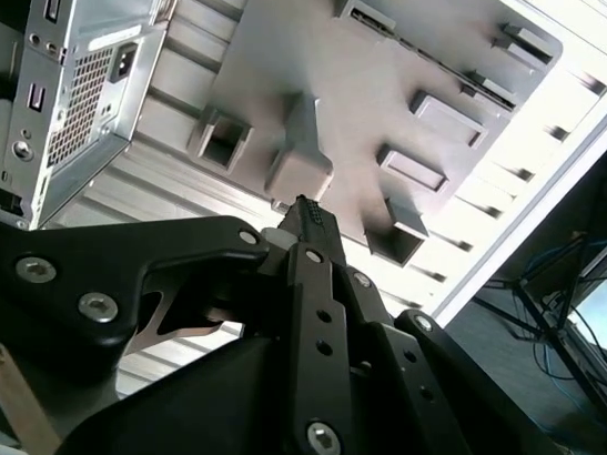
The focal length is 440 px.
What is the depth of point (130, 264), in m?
0.09
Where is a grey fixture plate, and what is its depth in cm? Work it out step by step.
Location: (293, 48)
Edge pixels: (235, 31), (490, 147)
Size in pixels = sqrt((490 - 235)^2 + (147 - 31)^2) = 280 px
Actual size: about 21.7 cm
Depth = focal length * actual size / size in pixels = 440 * 21.7 / 280 = 34.1 cm
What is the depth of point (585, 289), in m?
1.25
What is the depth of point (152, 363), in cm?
50.2
